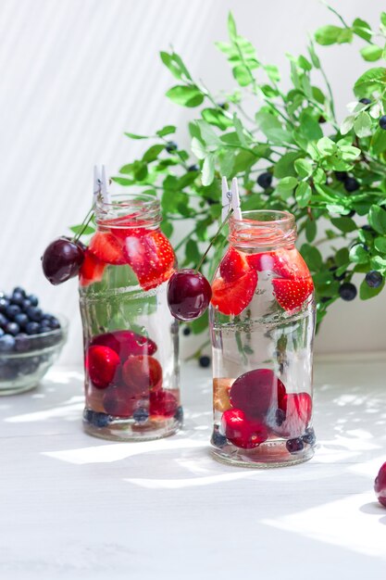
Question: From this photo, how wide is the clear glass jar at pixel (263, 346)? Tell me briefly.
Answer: Probably around 2 inches.

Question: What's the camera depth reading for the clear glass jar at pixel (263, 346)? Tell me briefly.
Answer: It's about 33 inches away.

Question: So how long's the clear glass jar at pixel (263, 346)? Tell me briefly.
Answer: Roughly 5 inches at its longest.

